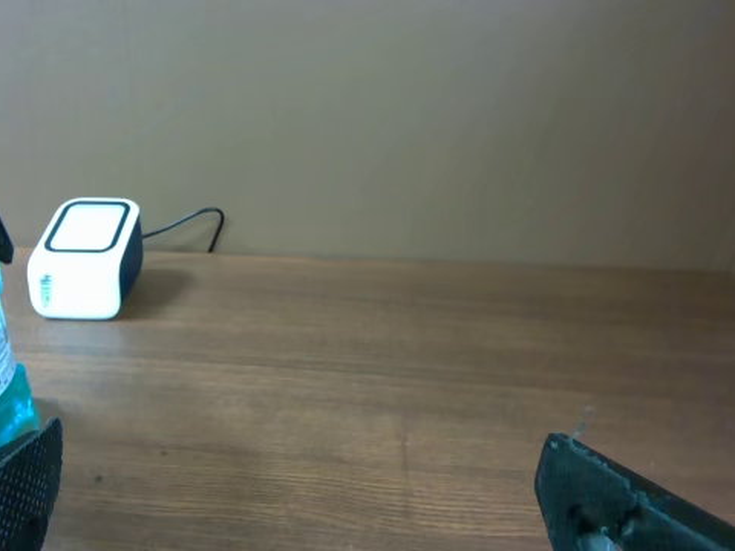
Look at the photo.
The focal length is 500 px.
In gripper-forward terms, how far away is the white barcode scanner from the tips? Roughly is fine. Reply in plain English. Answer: The gripper's remaining advance to be level with the white barcode scanner is 37 centimetres.
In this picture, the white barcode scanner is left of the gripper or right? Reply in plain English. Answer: Relative to the gripper, the white barcode scanner is on the left.
